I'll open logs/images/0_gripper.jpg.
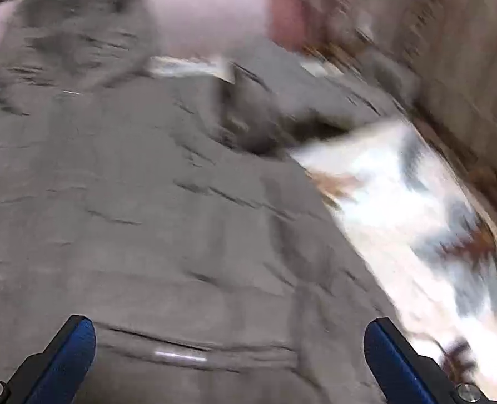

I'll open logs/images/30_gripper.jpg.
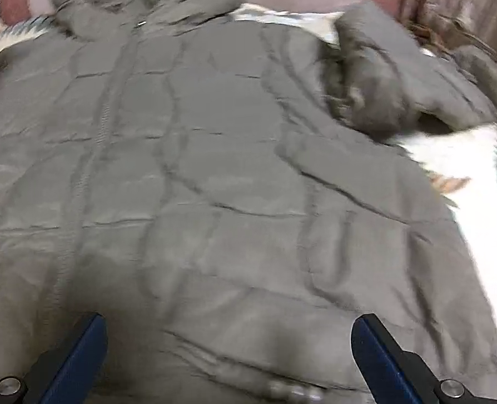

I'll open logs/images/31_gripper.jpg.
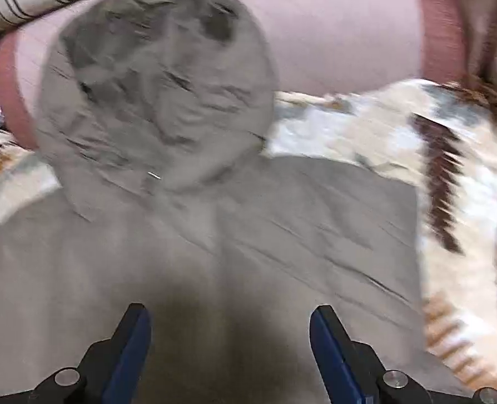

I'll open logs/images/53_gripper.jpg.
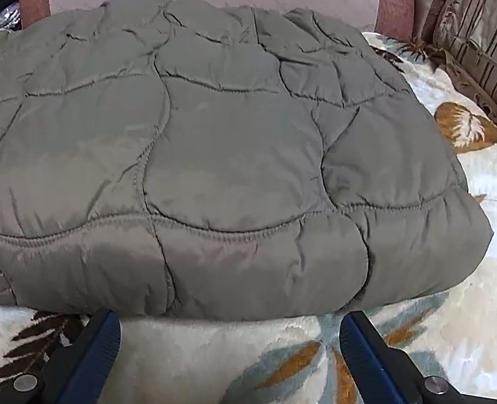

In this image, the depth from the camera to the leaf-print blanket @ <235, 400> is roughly 17.6 cm.
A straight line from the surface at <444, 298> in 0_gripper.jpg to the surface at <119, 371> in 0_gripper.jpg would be 26.4 cm long.
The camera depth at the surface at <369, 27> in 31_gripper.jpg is 42.1 cm.
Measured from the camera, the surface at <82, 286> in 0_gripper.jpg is 21.4 cm away.
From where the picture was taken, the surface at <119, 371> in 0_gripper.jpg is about 17.4 cm away.
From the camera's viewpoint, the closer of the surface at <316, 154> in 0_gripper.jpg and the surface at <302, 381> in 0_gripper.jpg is the surface at <302, 381> in 0_gripper.jpg.
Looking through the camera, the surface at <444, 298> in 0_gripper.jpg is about 25.7 cm away.
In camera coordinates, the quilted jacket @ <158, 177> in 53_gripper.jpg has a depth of 15.8 cm.
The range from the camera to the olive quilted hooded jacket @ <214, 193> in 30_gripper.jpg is 21.9 cm.
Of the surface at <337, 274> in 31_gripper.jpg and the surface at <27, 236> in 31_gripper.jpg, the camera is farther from the surface at <27, 236> in 31_gripper.jpg.
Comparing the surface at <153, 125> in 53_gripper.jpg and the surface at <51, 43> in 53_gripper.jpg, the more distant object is the surface at <51, 43> in 53_gripper.jpg.
